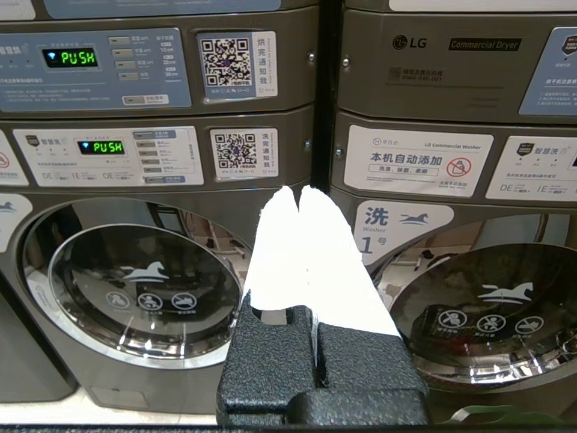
I'd like the distance from the camera to the surface at (x=19, y=52). Reply in plain English.
It's about 48.4cm away.
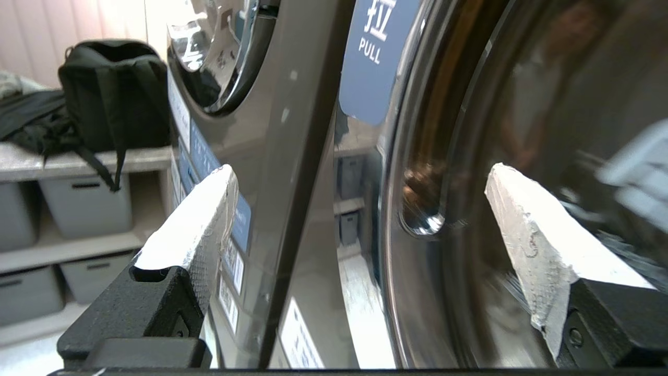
I'd like the distance from the camera to the surface at (x=412, y=344). Reply in plain English.
It's about 19.1cm away.
